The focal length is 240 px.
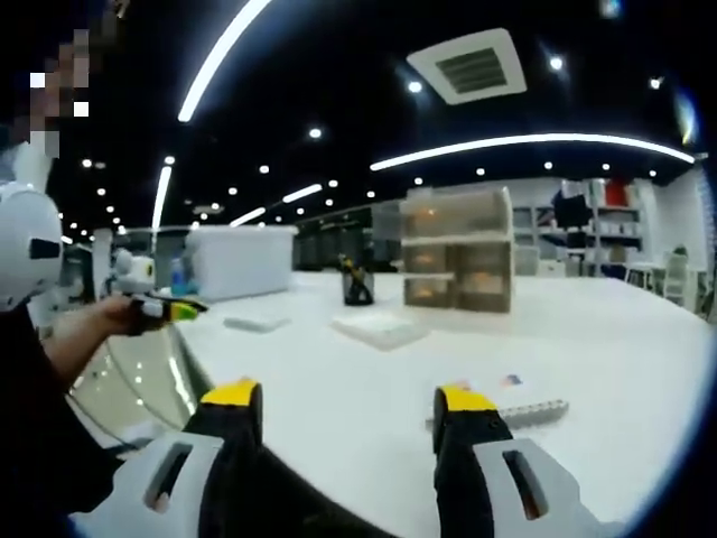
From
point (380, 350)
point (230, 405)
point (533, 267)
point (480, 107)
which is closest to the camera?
point (230, 405)

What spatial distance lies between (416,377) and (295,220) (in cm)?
631.5

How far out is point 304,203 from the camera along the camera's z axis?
19.694ft

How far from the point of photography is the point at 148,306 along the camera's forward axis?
27.4 centimetres

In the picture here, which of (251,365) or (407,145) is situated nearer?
(251,365)

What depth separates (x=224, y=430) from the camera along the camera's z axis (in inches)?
2.43

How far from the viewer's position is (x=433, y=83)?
1.572 meters

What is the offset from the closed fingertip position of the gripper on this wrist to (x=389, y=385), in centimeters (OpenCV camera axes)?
(2.4, 4.6, 7.8)

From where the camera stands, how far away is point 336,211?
5865 millimetres

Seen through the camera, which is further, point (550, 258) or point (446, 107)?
point (550, 258)

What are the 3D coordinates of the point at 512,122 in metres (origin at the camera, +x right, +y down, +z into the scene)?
(2.324, -2.229, 2.293)

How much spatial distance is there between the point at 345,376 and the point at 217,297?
643 mm

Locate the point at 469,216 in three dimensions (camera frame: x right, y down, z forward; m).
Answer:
(0.215, -0.109, 0.384)

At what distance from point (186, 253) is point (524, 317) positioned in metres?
1.121

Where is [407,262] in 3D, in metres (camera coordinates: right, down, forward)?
(0.116, -0.029, 0.487)

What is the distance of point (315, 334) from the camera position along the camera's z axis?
371mm

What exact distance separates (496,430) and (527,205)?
537.9cm

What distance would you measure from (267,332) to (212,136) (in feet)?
12.411

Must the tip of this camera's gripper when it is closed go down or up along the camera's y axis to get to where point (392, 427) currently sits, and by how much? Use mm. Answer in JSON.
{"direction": "down", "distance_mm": 52}

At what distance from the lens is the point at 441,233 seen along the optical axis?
42.7 centimetres

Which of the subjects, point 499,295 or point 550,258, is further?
point 550,258

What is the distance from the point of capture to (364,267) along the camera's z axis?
1.836 feet

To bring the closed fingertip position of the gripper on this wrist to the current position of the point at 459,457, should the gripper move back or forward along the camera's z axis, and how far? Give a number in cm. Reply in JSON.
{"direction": "back", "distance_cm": 7.5}

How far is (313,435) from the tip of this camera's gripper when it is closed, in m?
0.069

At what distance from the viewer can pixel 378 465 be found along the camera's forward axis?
10.7 centimetres

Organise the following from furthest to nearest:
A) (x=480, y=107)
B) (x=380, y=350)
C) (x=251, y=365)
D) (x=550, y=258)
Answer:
(x=550, y=258)
(x=480, y=107)
(x=380, y=350)
(x=251, y=365)

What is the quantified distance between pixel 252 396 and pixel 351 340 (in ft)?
0.828
